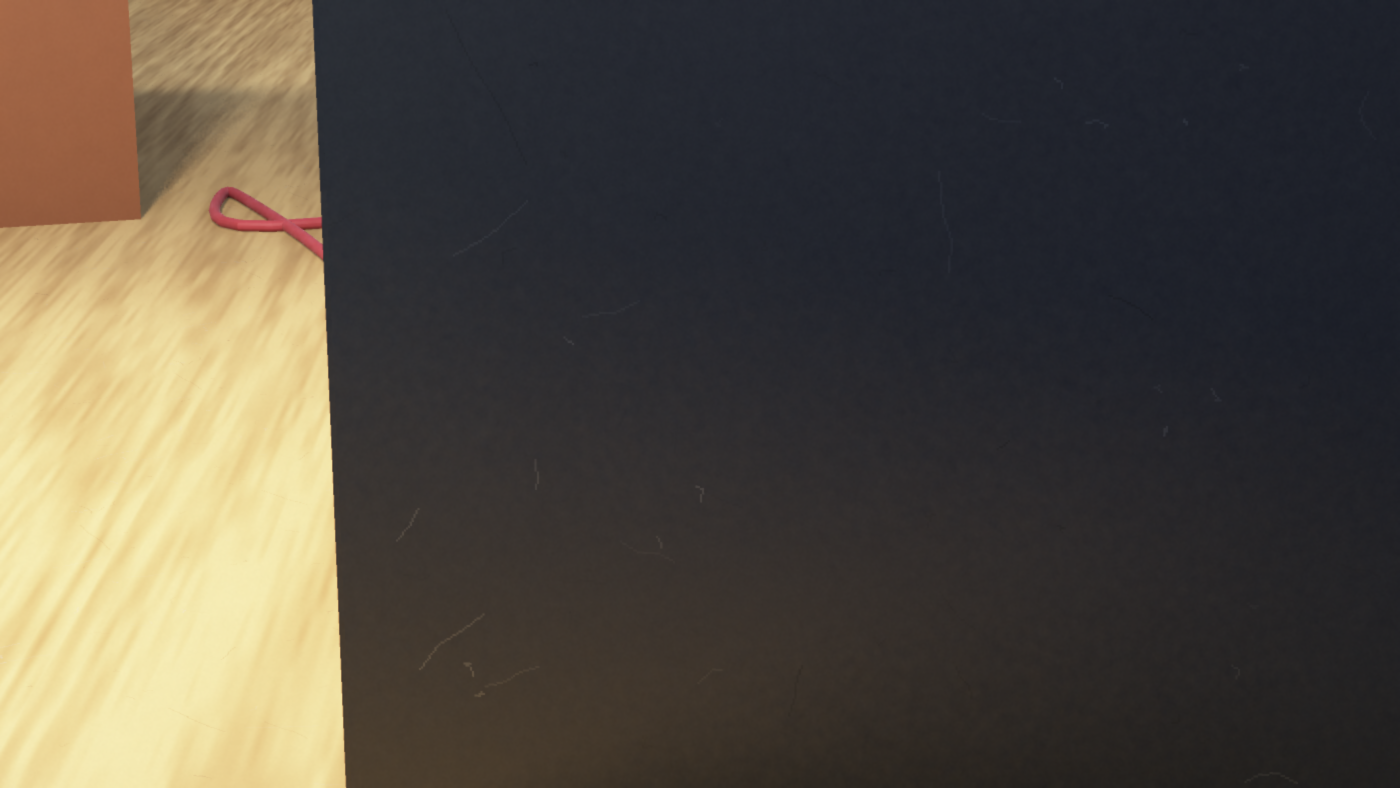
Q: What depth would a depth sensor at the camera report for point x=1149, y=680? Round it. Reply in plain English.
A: The distance from the camera to point x=1149, y=680 is 17 inches.
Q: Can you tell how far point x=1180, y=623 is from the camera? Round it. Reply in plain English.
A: The photo places point x=1180, y=623 at a depth of 17 inches.
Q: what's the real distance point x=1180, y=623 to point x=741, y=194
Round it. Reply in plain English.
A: A straight line from point x=1180, y=623 to point x=741, y=194 would be 4 inches long.
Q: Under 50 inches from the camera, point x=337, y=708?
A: yes
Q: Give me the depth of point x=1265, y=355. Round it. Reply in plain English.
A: Looking through the camera, point x=1265, y=355 is about 17 inches away.
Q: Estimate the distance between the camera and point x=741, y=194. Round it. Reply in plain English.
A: Relative to the camera, point x=741, y=194 sits at a depth of 17 inches.
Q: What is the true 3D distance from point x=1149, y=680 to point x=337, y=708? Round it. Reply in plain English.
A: The 3D distance between point x=1149, y=680 and point x=337, y=708 comes to 7 inches.
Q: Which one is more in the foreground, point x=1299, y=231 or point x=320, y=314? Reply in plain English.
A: Depth-wise, of point x=1299, y=231 and point x=320, y=314, the nearer is point x=1299, y=231.
